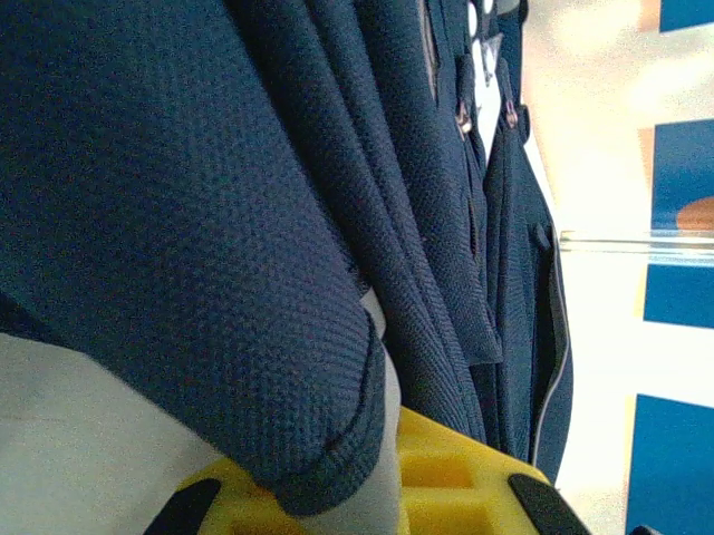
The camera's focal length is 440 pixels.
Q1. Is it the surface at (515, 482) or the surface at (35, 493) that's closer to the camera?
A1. The surface at (515, 482), it seems.

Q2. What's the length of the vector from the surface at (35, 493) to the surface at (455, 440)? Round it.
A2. Straight line: 0.12 m.

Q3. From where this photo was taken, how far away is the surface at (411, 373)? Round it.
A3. Approximately 0.10 m.

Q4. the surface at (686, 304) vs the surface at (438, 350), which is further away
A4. The more distant is the surface at (686, 304).

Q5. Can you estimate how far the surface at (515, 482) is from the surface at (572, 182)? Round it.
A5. Estimated: 0.65 m.

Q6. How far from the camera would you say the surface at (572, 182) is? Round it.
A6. 0.62 m.

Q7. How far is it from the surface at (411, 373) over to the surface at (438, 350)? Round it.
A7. 0.01 m or so.

